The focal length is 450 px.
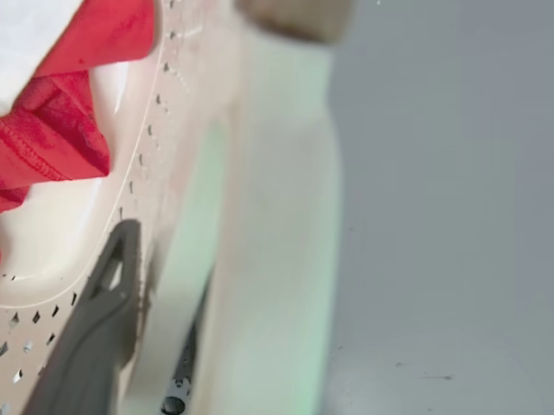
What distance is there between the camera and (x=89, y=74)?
191 millimetres

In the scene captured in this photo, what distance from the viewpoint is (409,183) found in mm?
542

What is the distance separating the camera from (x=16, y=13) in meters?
0.15

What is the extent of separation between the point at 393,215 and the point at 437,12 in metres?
0.21

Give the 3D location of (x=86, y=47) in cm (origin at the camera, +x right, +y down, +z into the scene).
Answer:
(-7.6, -6.6, 17.2)

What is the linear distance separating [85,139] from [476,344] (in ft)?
1.95

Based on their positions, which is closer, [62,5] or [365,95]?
[62,5]

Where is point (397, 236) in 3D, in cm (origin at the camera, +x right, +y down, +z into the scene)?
(13.1, 3.2, 56.5)

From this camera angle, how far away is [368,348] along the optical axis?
0.62m

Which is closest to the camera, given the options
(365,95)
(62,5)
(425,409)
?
(62,5)

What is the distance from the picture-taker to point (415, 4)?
471mm

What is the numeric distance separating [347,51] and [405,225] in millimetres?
206

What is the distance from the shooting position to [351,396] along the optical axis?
2.126ft

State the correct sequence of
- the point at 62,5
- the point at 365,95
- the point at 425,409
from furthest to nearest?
the point at 425,409 > the point at 365,95 > the point at 62,5

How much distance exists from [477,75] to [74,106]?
0.44 meters

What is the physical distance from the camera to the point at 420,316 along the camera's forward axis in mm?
613

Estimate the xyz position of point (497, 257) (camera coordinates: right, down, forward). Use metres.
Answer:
(0.246, 0.057, 0.598)

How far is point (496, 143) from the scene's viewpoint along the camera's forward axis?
543 millimetres

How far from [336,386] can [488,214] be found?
11.10 inches

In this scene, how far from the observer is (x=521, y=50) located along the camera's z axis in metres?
0.51

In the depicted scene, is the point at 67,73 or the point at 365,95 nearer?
the point at 67,73

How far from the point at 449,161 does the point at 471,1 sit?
0.516ft
